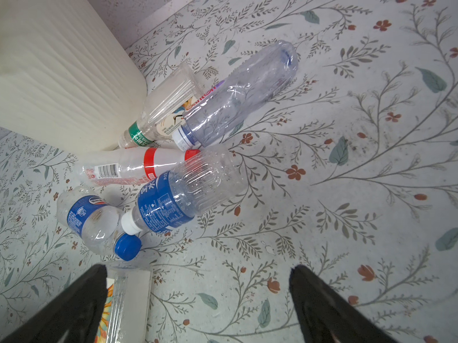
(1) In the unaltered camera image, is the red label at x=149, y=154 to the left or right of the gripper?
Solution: left
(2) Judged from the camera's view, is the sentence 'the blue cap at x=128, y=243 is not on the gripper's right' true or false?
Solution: true
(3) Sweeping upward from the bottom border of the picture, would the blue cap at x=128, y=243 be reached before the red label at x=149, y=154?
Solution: yes
